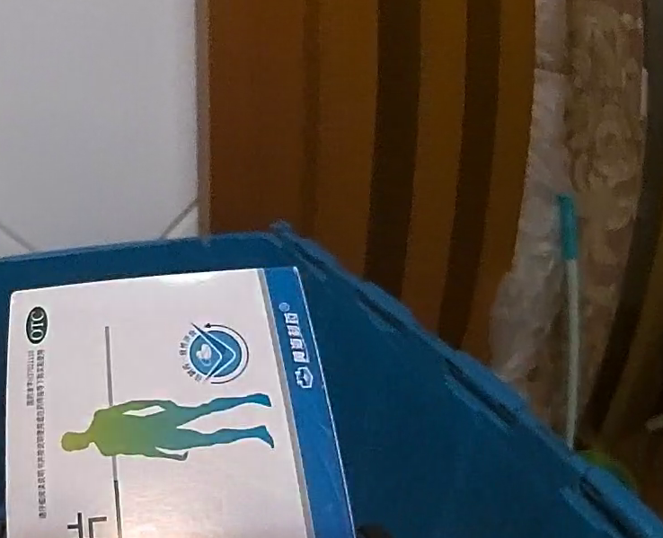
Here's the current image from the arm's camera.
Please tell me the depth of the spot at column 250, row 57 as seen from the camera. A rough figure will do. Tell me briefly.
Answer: Approximately 62 centimetres.
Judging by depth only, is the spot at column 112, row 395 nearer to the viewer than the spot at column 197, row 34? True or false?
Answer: True
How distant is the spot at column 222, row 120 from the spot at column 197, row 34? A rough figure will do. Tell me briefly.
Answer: 14 centimetres
